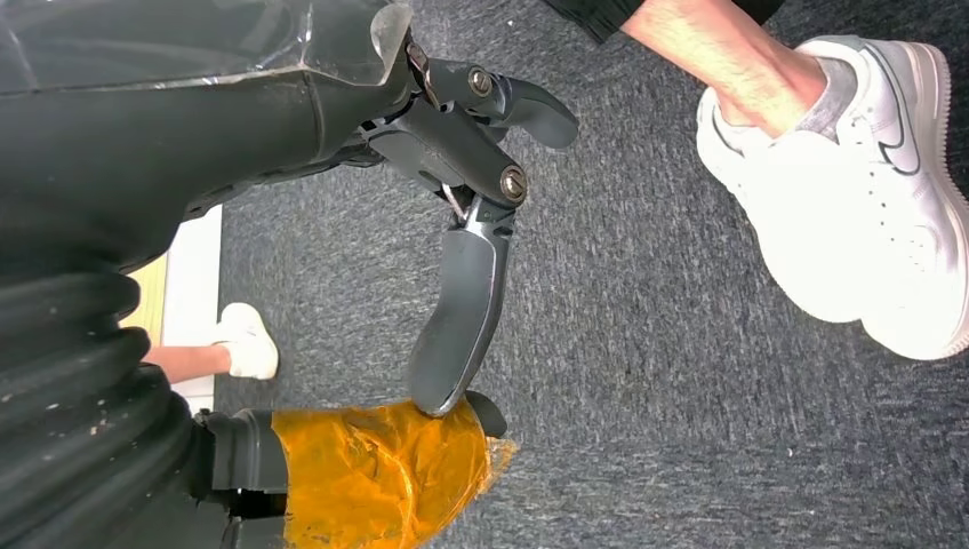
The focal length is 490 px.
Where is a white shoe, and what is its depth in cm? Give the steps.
Position in the image: (910, 217)
Edge pixels: (864, 40), (910, 357)
Apparent span = sqrt((910 - 864)^2 + (357 - 40)^2) = 320 px
Actual span ≈ 26.1 cm
Distance from the camera = focal length * actual span / apparent span = 490 * 26.1 / 320 = 40.0 cm
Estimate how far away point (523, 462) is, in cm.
72.1
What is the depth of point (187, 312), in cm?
148.9
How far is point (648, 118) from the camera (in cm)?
69.3
